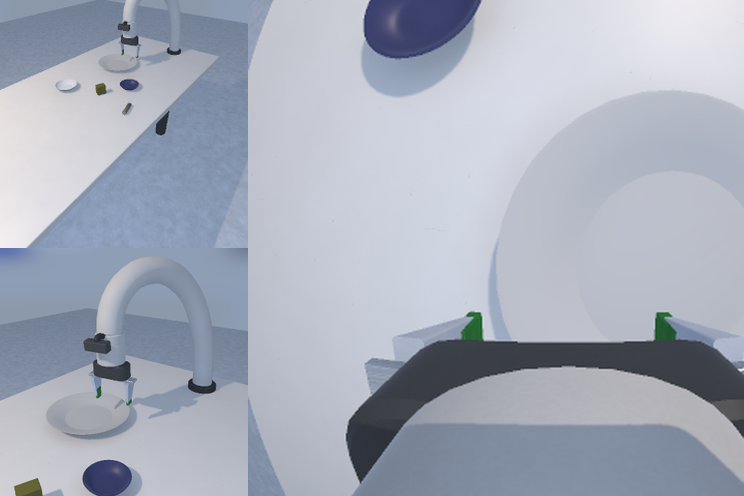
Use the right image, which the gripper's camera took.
Prompt: Not the pixel distance, the real one: how far is the spot at 608,149 from the bowl @ 420,12 (millimeters)? Digits only.
Response: 175

Prompt: Who's farther from the camera here, the plate @ 663,229 or the spot at 319,492?
Response: spot at 319,492

Prompt: How far away does the bowl @ 420,12 sit from the point where this was shot (millimeters)? Digits only.
Response: 206

Prompt: How much distance lies between the spot at 319,492 and the plate @ 663,229, point to point (millimeters)? Digits only.
Response: 497

Prompt: What depth does the camera see the spot at 680,117 at (millimeters)? Digits only.
Response: 164

Prompt: Please tell me the depth of the spot at 477,193 as seen from the camera. (Unit: millimeters) Digits only.
Response: 216

